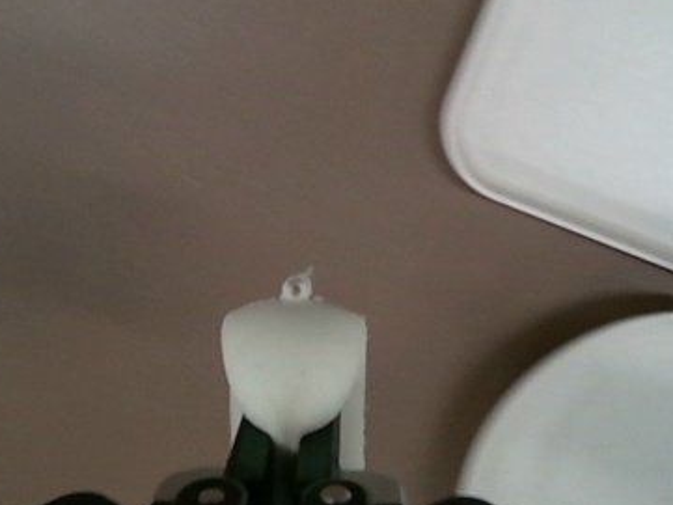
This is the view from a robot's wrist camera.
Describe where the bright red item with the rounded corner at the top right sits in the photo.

It's white, not red; it's in the top right corner

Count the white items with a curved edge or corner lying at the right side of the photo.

Two

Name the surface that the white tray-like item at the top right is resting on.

A plain brown surface

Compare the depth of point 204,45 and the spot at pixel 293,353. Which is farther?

point 204,45

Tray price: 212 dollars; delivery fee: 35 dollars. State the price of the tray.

212 dollars

